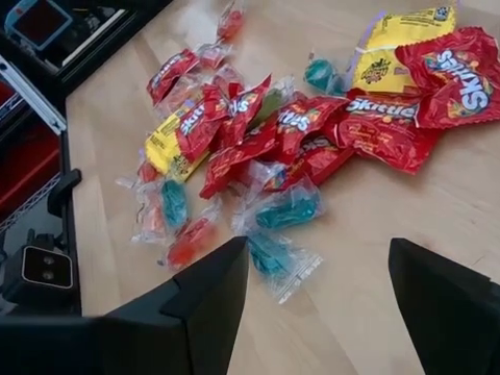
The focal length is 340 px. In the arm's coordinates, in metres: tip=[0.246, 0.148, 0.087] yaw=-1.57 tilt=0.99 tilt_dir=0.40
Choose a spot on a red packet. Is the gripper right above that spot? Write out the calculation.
Red packet: at (476, 92)
Going straight down, the gripper lands at: (401, 303)
Gap right in the image ≈ 0.068 m
Gap up in the image ≈ 0.122 m
Image right, in the arm's axes = (cos(yaw), sin(yaw)) = (cos(-1.57), sin(-1.57)) = (0.001, -1.000)
Image up, in the arm's axes = (-sin(yaw), cos(yaw)) = (1.000, 0.001)
Move = gap right * image right + gap up * image up = 0.068 * (0.001, -1.000) + 0.122 * (1.000, 0.001) = (0.122, -0.068) m
New position = tip + move = (0.246, 0.148) + (0.122, -0.068) = (0.368, 0.080) m
Length of the move = sqrt(0.122^2 + (-0.068)^2) = 0.140 m
Lined up (within 0.02 m)? 0.140 >= 0.02, so no
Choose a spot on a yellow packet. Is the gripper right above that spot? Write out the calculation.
Yellow packet: at (381, 74)
Going straight down, the gripper lands at: (401, 303)
Gap right in the image ≈ 0.011 m (measured in the arm's xy plane; from this camera angle, the point appears left of the landing spot)
Gap up in the image ≈ 0.180 m
Image right, in the arm's axes = (cos(yaw), sin(yaw)) = (cos(-1.57), sin(-1.57)) = (0.001, -1.000)
Image up, in the arm's axes = (-sin(yaw), cos(yaw)) = (1.000, 0.001)
Move = gap right * image right + gap up * image up = 0.011 * (0.001, -1.000) + 0.180 * (1.000, 0.001) = (0.180, -0.011) m
New position = tip + move = (0.246, 0.148) + (0.180, -0.011) = (0.426, 0.137) m
Length of the move = sqrt(0.180^2 + (-0.011)^2) = 0.180 m
Lined up (within 0.02 m)? 0.180 >= 0.02, so no
